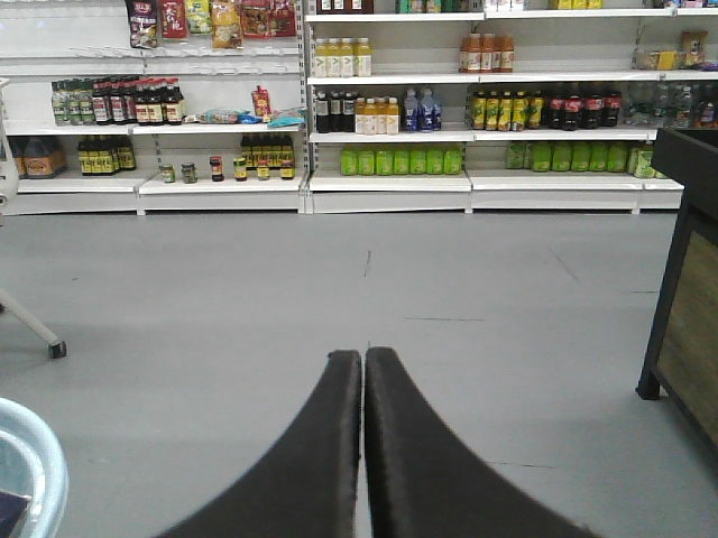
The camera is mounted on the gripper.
How far from the camera would you say the point at [613, 299] is?
(1) 4.72 meters
(2) 10.31 meters
(3) 2.16 meters
=> (3) 2.16 meters
Find the depth of the point at [330, 303].
(1) 0.87 meters
(2) 0.55 meters
(3) 2.18 meters
(4) 1.37 meters
=> (3) 2.18 meters
I'd like the distance from the camera to the dark wooden stand at pixel [683, 291].
(1) 0.39 meters
(2) 1.39 meters
(3) 0.74 meters
(4) 0.21 meters
=> (2) 1.39 meters
The point at [545, 192] — depth?
(1) 3.04 meters
(2) 21.68 meters
(3) 5.85 meters
(4) 11.26 meters
=> (1) 3.04 meters
